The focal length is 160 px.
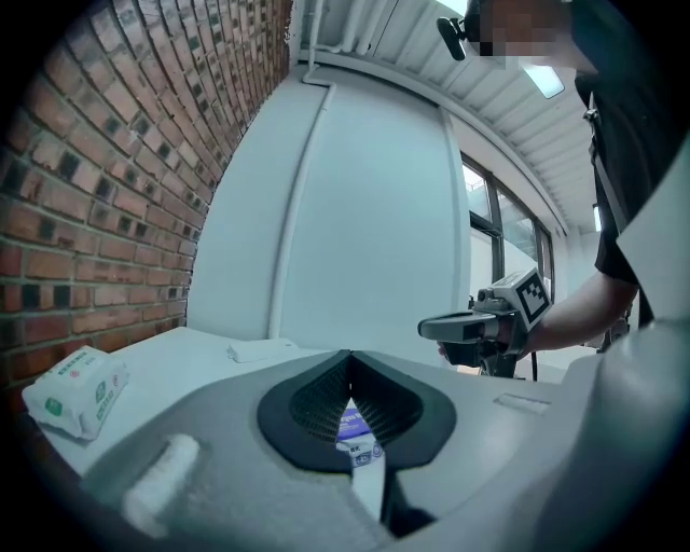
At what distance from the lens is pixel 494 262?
52.42 inches

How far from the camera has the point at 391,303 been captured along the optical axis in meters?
0.711

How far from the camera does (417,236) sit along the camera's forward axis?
2.526 ft

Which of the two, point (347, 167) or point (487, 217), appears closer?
point (347, 167)

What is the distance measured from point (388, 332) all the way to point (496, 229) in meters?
1.634

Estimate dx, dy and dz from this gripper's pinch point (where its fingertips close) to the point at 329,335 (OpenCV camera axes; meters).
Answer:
(-0.082, 0.219, 0.532)

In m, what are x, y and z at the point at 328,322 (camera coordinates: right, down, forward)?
(-0.078, 0.217, 0.645)

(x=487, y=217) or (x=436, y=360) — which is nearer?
(x=436, y=360)

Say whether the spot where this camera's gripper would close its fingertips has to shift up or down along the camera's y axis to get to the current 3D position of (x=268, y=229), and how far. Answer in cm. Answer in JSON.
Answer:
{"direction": "up", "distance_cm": 22.1}

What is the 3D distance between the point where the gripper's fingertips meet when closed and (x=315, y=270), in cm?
56.2

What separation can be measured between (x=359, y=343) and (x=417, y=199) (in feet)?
2.543

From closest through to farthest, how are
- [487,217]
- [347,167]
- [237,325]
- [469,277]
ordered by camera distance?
[237,325]
[347,167]
[469,277]
[487,217]

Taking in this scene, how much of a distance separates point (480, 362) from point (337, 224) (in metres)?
0.651

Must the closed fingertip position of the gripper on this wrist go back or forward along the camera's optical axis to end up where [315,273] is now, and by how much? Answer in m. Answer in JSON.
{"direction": "forward", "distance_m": 0.542}

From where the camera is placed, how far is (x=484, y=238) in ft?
4.414

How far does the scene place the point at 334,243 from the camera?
26.69 inches

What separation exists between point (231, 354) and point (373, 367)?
1.686 feet

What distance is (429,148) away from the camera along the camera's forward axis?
0.869 metres

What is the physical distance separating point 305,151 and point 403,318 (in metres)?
0.923

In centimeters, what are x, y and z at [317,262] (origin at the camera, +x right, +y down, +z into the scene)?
(-12.2, -3.0, 65.7)

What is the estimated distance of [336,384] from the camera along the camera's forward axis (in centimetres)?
8.1

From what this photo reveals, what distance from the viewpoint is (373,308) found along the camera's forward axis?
690 mm

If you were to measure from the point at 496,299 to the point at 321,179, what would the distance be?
0.760 metres

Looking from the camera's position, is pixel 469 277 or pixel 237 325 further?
pixel 469 277

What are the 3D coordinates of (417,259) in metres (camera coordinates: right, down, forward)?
(0.344, -0.052, 0.759)

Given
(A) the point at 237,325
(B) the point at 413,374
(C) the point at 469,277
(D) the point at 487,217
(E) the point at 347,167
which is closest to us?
(B) the point at 413,374

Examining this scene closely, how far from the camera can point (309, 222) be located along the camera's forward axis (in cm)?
66.3
